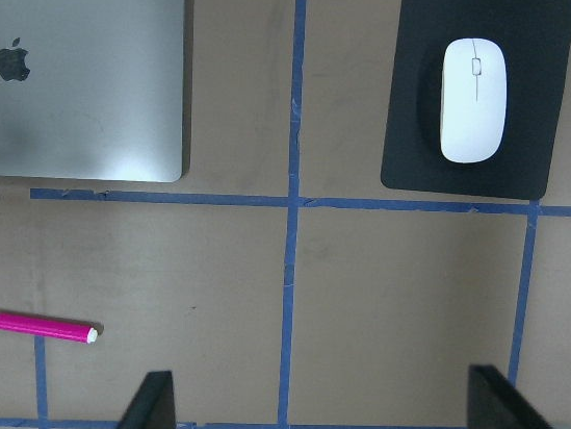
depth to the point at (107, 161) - 45cm
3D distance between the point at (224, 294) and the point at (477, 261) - 26cm
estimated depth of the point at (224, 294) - 48cm
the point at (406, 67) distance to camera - 45cm
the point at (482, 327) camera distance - 50cm
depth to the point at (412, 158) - 46cm
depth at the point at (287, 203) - 47cm
